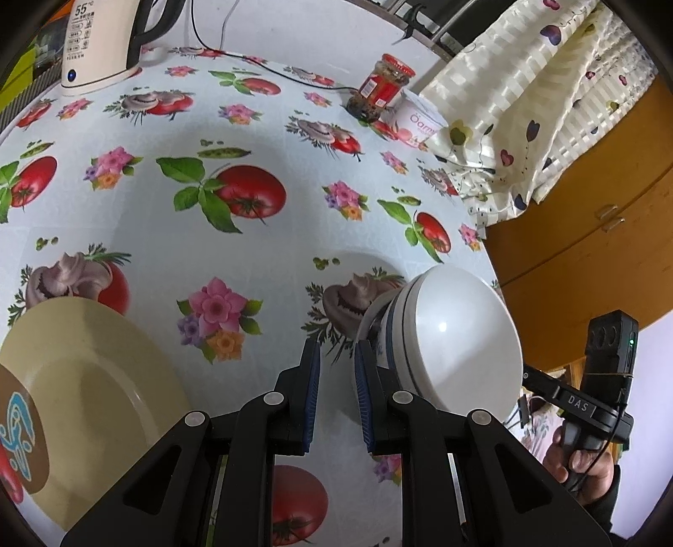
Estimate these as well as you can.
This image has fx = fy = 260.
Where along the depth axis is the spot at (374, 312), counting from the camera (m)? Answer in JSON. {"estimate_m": 0.169}
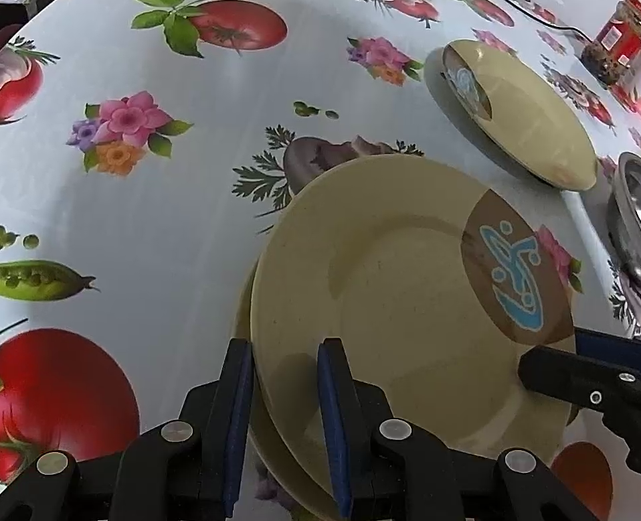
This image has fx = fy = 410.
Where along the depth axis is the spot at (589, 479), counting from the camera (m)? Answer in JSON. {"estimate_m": 0.163}
